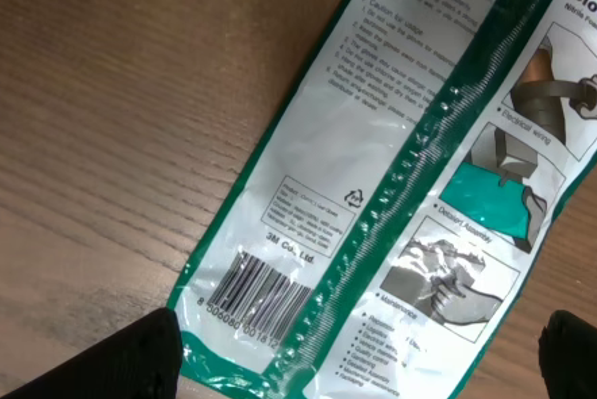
<question>A person stands opposite the camera, facing it. Is 'reach left from the green glove pack' the right advice for getting the barcode?</question>
<answer>No.</answer>
<question>Between the barcode and the green glove pack, which would max() with key set to pixel x return, the barcode or the green glove pack?</question>
<answer>The green glove pack.</answer>
